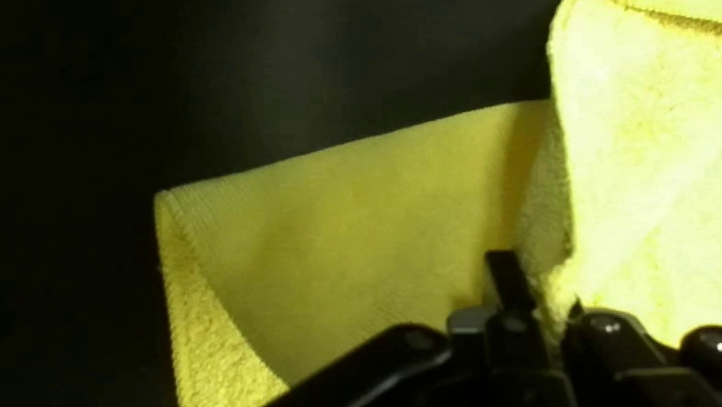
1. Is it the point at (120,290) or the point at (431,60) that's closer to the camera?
In the comparison between the point at (120,290) and the point at (431,60), the closer to the camera is the point at (120,290).
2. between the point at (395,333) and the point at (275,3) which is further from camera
Measured from the camera, the farther of the point at (395,333) and the point at (275,3) is the point at (275,3).
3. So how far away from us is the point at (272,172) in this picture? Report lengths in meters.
The scene depth at the point at (272,172) is 0.262 meters.
